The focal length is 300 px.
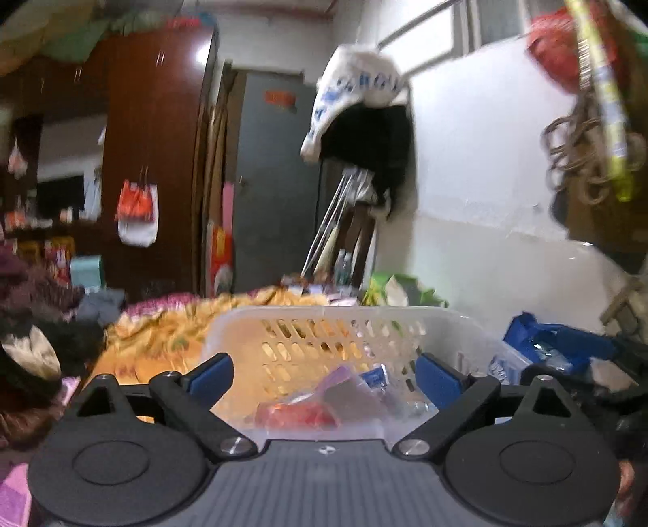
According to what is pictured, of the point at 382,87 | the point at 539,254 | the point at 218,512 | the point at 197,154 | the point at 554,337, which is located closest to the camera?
the point at 218,512

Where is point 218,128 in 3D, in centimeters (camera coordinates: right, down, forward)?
(-91.1, -137.1, 222.7)

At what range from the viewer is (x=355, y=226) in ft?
5.62

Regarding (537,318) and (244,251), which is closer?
(537,318)

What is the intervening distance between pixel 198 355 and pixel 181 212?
157.1cm

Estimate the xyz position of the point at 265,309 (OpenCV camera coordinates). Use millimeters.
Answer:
(-61, 23, 314)

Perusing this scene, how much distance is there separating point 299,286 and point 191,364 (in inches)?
35.76

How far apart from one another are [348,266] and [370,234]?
21.8 centimetres

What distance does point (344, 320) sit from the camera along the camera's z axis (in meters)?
0.33

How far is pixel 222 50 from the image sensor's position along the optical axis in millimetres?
2053

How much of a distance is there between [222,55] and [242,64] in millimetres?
223

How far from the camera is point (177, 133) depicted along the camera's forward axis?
181.5 centimetres

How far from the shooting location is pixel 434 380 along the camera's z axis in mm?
123

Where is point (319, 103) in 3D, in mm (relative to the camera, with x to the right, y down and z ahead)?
(-17, -754, 1073)

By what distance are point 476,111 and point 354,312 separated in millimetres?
962

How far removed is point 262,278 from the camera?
2.68 meters

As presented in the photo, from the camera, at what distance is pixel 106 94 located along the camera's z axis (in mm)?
1492

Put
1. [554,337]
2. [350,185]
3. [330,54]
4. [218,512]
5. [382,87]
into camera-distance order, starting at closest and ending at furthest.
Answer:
[218,512], [554,337], [382,87], [350,185], [330,54]

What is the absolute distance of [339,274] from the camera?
1.67 m

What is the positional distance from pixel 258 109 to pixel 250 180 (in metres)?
0.63

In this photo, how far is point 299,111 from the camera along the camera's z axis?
2299 millimetres

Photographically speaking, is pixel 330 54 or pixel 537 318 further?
pixel 330 54

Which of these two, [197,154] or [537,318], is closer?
[537,318]
